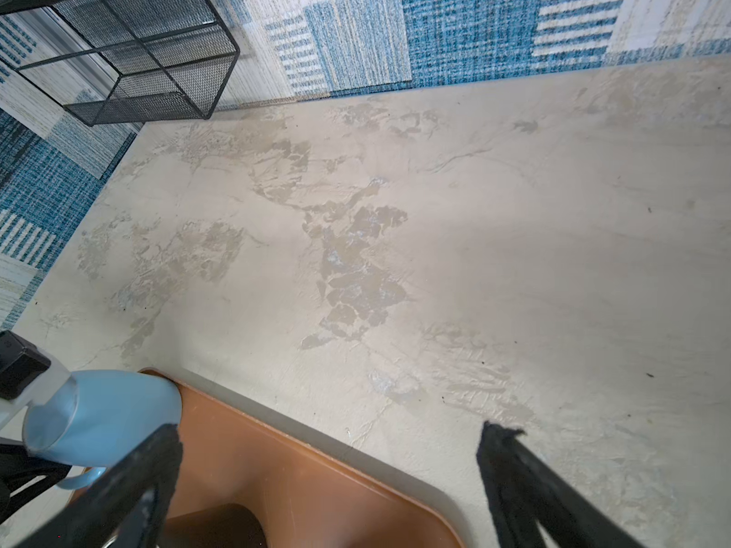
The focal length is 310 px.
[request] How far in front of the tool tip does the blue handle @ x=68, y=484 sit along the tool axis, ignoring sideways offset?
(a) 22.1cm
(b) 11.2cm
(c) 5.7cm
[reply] b
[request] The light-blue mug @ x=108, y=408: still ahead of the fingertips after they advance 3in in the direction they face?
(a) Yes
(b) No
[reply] a
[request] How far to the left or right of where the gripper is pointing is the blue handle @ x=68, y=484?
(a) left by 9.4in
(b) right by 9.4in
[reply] a
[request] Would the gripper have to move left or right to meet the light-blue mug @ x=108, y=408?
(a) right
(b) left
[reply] b
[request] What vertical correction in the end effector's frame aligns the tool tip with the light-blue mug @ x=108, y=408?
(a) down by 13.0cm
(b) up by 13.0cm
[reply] a
